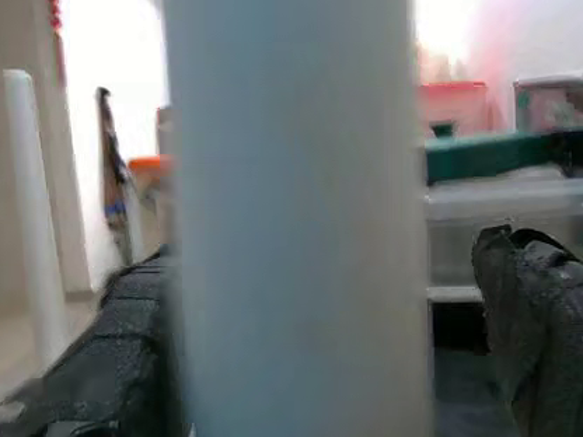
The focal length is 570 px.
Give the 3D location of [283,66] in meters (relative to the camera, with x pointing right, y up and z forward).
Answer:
(-0.001, 0.016, 0.061)

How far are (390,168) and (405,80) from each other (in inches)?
0.43

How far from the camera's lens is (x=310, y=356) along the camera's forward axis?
6.6cm

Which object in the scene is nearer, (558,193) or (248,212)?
(248,212)

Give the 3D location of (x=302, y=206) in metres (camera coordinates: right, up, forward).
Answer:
(0.001, 0.001, 0.063)

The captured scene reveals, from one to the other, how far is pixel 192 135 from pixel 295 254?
0.02m

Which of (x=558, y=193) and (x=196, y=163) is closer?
(x=196, y=163)

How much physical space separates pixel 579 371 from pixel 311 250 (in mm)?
35

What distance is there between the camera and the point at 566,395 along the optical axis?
7.0cm

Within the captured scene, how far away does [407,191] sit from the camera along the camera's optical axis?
6.9 cm

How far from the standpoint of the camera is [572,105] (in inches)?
32.74

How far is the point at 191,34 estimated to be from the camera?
0.06m

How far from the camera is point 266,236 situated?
0.06 metres

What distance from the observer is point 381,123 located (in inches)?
2.57

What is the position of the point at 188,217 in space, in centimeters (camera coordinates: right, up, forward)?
(-1.2, 0.0, 6.6)

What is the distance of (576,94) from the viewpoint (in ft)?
2.70

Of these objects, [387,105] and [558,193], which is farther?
[558,193]

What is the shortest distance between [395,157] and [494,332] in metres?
0.04

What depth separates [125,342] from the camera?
69 millimetres

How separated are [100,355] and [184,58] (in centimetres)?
3.6
